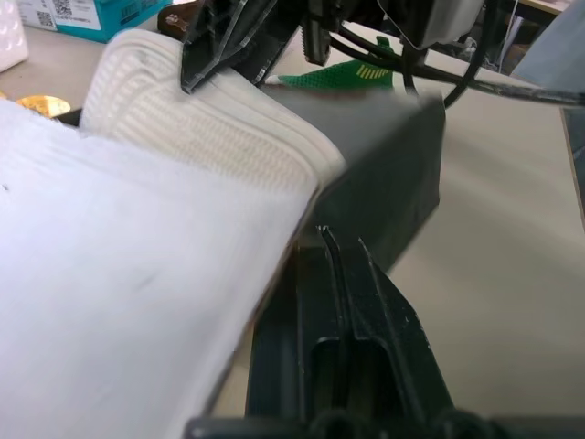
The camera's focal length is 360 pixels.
1. am i right that the spot at pixel (306, 50) is further from camera than the spot at pixel (160, 23)
No.
2. am i right that the spot at pixel (380, 346) is further from camera than the spot at pixel (221, 45)
No.
3. am i right that the spot at pixel (558, 173) is further from camera than the spot at pixel (364, 264)
Yes.
4. Please tell me the depth of the spot at pixel (337, 343) as seen from the camera. [cm]
About 6 cm.
5. Estimate, in the real 3D scene, the distance from the spot at pixel (337, 343) to the spot at pixel (558, 173). [cm]
About 41 cm.
6. Estimate, in the real 3D scene, the distance from the spot at pixel (380, 346) to the spot at pixel (221, 45). [cm]
About 11 cm.
